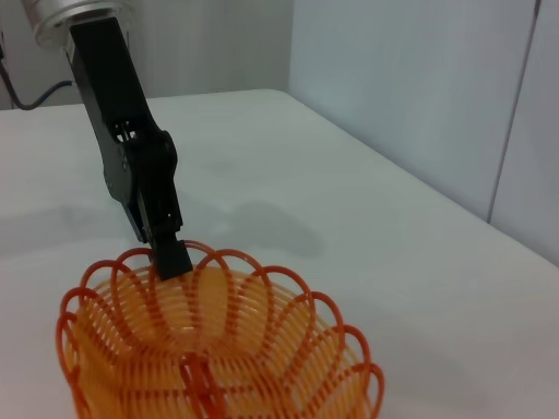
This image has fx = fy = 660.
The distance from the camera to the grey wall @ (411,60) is 66.9 centimeters.
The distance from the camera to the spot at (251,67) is 109.8 centimeters.
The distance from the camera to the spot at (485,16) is 57.2 centimeters.
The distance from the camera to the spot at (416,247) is 56.3 centimeters.
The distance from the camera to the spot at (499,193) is 59.8 centimeters.
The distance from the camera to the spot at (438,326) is 46.7 centimeters.
